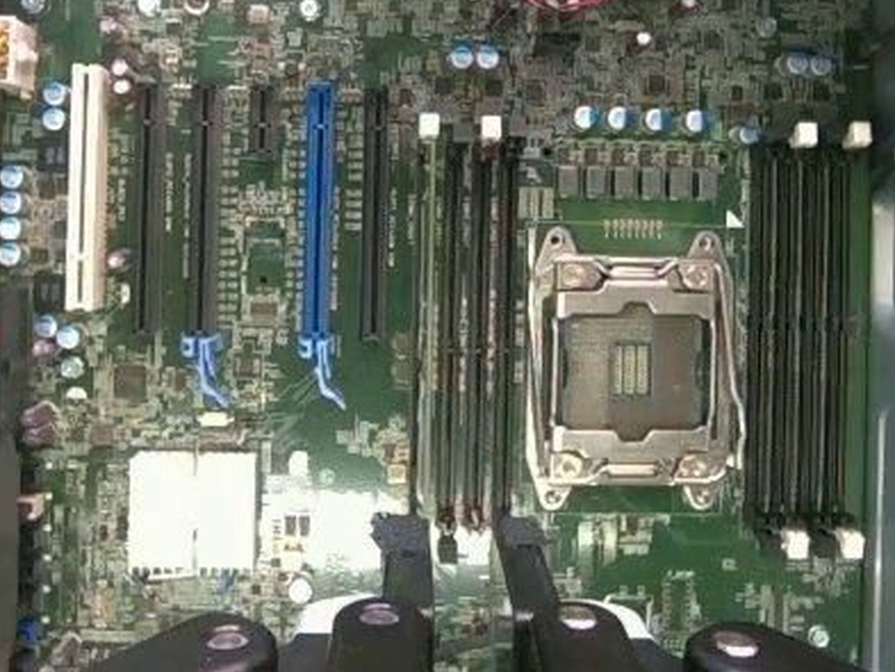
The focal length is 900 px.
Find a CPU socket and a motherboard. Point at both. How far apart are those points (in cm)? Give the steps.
CPU socket: pixel (631, 333), depth: about 33.0 cm
Motherboard: pixel (379, 247), depth: about 32.8 cm
Offset in the image plane: about 9.8 cm
Depth offset = 33.0 - 32.8 = 0.2 cm
Total distance = sqrt(offset in the image plane^2 + depth offset^2) = sqrt(9.8^2 + 0.2^2) = 9.8 cm
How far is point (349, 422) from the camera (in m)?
0.33
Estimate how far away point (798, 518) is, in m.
0.33
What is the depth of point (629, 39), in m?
0.34
